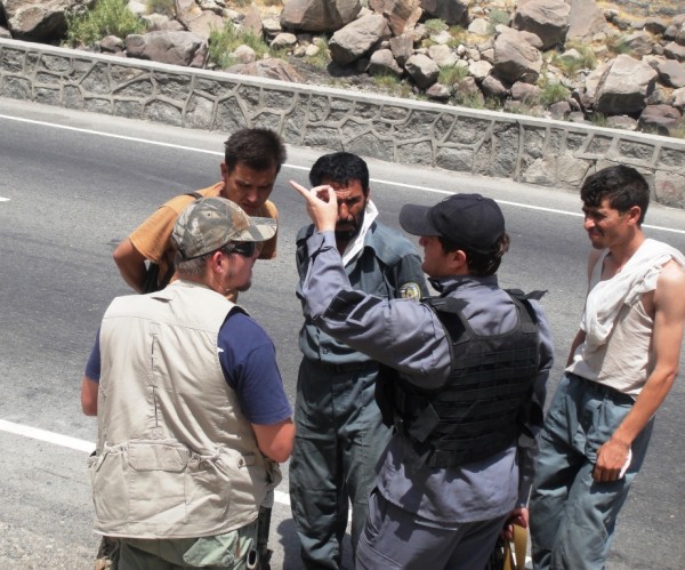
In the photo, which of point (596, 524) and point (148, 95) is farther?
point (148, 95)

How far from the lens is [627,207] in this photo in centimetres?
400

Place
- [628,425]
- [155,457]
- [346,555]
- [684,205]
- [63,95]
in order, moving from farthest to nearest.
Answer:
[63,95] > [684,205] > [346,555] > [628,425] > [155,457]

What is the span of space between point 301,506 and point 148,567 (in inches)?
48.9

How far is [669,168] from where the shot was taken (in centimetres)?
1130

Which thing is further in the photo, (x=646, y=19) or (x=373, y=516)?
(x=646, y=19)

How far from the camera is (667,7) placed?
18.2m

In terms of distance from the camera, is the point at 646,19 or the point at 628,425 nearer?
the point at 628,425

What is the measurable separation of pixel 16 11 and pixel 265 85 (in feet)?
16.6

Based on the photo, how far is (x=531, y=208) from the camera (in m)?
10.9

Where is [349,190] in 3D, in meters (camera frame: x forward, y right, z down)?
(4.27, 0.03, -0.40)

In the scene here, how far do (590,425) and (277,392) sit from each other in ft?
5.11

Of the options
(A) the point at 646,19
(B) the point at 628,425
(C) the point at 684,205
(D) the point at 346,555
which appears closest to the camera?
(B) the point at 628,425

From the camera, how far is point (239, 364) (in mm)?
2996

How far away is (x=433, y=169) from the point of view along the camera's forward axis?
1215 cm

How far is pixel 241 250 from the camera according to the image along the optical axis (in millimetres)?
3186

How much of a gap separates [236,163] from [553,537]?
6.80 feet

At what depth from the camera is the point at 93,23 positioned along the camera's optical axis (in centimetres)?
1552

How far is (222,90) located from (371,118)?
1982mm

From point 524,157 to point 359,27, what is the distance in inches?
182

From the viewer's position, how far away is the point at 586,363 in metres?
4.11

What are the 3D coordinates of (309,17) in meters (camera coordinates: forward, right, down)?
(16.12, -0.52, -4.24)

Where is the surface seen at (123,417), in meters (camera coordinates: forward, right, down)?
(3.09, -0.66, 0.40)
